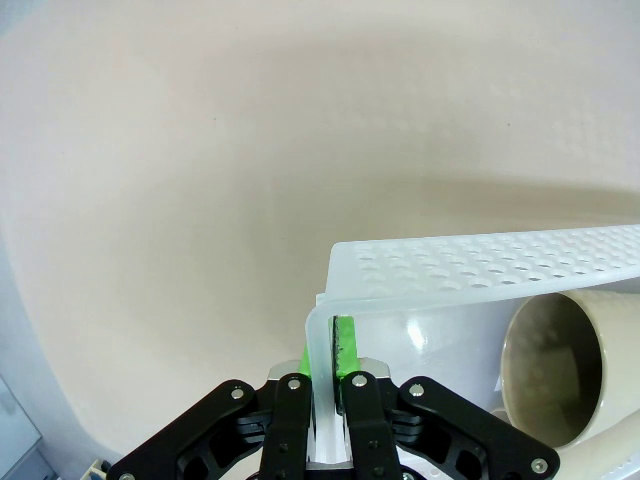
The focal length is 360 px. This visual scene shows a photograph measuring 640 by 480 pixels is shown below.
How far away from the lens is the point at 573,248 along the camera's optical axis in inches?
5.21

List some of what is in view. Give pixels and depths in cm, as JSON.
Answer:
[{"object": "thin basket wall", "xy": [480, 264], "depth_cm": 12.4}]

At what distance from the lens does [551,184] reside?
0.192 m

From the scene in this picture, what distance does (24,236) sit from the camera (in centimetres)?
31.3

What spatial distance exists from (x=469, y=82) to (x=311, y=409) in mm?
189

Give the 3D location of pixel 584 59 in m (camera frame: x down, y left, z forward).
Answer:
(-0.115, -0.164, 0.159)

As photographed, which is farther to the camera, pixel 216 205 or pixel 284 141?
pixel 216 205

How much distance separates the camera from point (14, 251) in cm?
32.8

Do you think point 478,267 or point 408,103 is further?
point 408,103

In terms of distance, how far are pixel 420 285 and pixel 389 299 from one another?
0.013 meters

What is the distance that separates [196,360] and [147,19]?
287mm

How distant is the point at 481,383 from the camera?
22.7 cm

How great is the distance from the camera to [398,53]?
187mm

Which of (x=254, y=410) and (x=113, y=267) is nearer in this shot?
(x=254, y=410)

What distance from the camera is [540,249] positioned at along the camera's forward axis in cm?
13.4

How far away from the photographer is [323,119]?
8.30 inches

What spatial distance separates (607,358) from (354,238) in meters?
0.164

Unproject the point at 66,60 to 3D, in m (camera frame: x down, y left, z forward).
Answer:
(-0.160, 0.220, 0.230)
